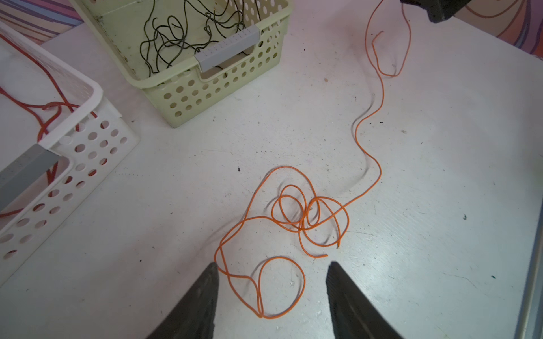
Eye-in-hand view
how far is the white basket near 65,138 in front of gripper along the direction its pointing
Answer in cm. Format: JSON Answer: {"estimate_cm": 9.7}
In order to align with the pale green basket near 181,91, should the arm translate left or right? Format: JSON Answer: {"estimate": "left"}
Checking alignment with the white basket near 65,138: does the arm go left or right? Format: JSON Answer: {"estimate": "left"}
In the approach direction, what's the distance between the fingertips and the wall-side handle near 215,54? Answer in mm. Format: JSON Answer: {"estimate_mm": 166}
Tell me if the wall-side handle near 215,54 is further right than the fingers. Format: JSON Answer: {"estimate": false}
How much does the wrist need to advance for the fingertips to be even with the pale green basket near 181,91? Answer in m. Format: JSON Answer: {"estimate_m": 0.170}
